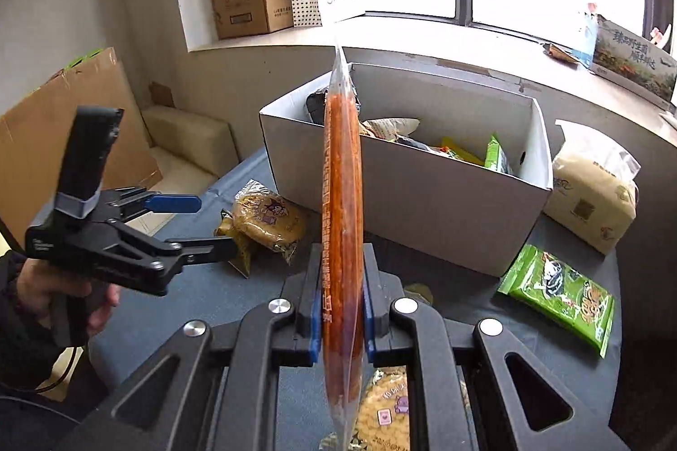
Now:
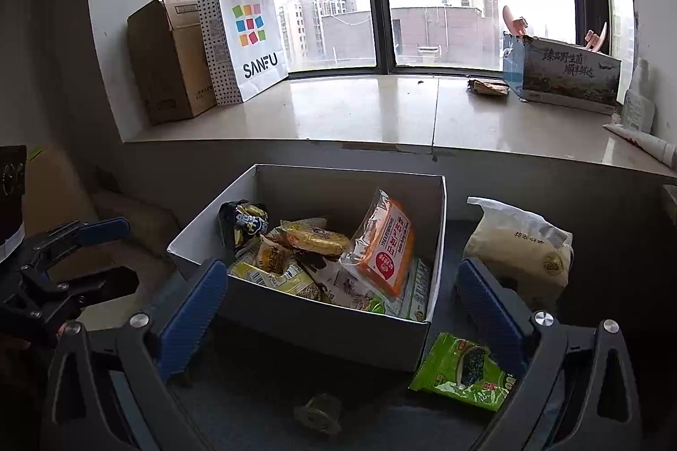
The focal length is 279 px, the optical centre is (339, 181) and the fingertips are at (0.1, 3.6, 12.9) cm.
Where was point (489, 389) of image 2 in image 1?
[569, 305]
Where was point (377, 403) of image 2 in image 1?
[464, 305]
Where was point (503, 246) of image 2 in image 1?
[584, 168]
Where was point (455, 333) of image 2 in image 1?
[538, 247]
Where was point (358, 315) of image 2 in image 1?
[480, 173]
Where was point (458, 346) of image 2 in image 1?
[542, 257]
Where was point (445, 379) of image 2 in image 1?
[532, 286]
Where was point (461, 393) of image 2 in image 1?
[546, 302]
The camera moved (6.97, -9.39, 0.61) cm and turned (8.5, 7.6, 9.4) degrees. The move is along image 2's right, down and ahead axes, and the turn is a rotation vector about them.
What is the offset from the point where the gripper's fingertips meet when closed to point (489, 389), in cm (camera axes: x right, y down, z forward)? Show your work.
Same point in image 1: (569, 305)
Lens distortion: too large to triangulate
Depth ≈ 18.5 cm
Right of the camera ≈ 14.8 cm
Down from the camera ≈ 20.5 cm
From the fingertips = (right, down, depth) - fingertips = (14.8, 20.5, 18.5) - (0.1, 3.6, 12.9) = (14.7, 16.9, 5.6) cm
Between the fingers? no
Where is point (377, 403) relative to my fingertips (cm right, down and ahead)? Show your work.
Same point in image 1: (464, 305)
Lens distortion: too large to triangulate
Depth ≈ 21.2 cm
Right of the camera ≈ 3.8 cm
Down from the camera ≈ 22.4 cm
From the fingertips = (right, down, depth) - fingertips = (3.8, 22.4, 21.2) - (0.1, 3.6, 12.9) = (3.7, 18.8, 8.3) cm
Between the fingers? no
